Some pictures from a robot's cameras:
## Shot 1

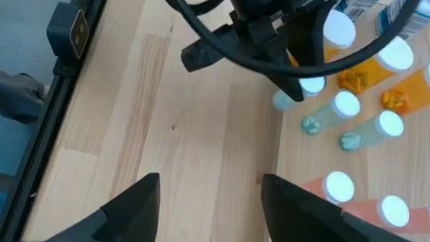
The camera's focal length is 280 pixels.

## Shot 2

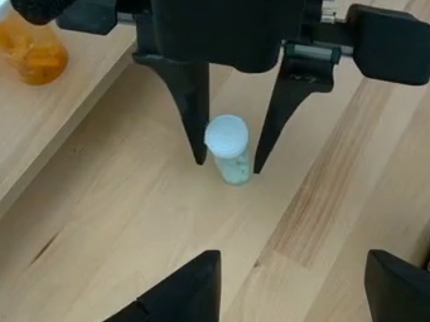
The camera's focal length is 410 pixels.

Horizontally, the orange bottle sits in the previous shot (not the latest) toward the right.
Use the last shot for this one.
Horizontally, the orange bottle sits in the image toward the left.
